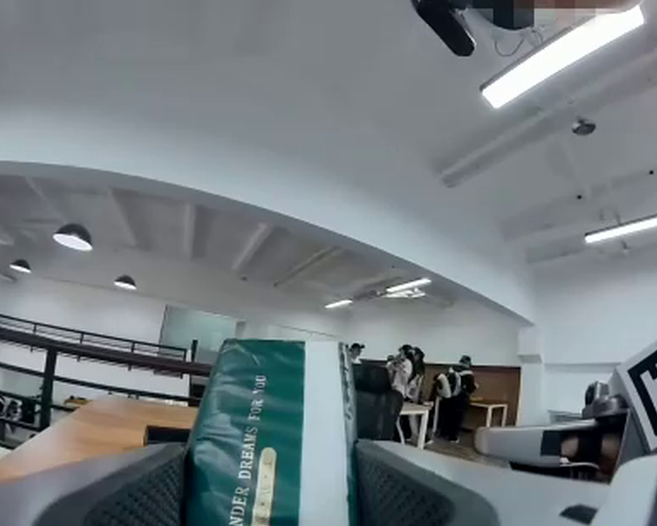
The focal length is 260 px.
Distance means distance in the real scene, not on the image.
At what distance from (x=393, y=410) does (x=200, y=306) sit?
20.020 feet

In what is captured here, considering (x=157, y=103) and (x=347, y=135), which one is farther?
(x=347, y=135)

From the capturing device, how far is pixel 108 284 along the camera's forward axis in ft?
16.348

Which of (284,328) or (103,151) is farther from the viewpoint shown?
(284,328)

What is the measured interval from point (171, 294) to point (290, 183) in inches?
218.48

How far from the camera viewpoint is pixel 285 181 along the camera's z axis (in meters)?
2.006

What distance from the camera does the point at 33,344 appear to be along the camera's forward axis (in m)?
0.809

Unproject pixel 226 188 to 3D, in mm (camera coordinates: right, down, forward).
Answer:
(-685, -540, 1711)

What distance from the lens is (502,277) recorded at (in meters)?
3.471

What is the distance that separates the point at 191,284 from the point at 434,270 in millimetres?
5943

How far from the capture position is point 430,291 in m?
5.395

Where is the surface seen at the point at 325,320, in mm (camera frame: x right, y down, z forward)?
(-73, 1683, 7582)

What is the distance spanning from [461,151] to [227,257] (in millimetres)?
5328

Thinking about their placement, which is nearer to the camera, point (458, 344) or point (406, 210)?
point (406, 210)

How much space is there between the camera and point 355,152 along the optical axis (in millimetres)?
2578

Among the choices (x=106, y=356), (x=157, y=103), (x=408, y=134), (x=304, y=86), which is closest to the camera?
(x=106, y=356)

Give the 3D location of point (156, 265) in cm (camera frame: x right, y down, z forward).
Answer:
(-445.5, -10.1, 583.3)

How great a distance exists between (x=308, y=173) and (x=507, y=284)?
10.446ft

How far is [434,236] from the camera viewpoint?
281.6 cm

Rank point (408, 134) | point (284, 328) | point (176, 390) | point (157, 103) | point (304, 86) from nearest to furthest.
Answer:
1. point (157, 103)
2. point (304, 86)
3. point (408, 134)
4. point (176, 390)
5. point (284, 328)

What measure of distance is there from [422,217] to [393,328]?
4.083m

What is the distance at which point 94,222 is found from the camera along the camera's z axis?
169.73 inches

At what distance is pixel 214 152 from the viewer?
5.804ft
